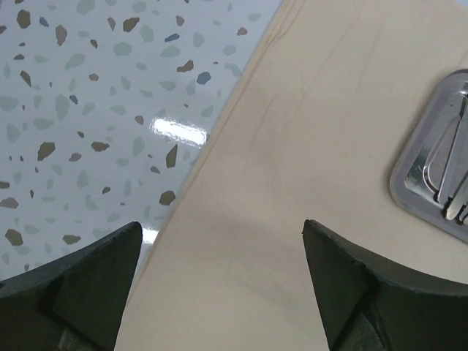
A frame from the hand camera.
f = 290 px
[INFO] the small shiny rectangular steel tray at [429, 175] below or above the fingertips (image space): above
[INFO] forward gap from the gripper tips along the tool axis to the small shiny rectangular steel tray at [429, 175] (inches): 5.0
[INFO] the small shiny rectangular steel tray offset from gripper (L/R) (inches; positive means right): 8.6
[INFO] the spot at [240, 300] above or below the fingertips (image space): below
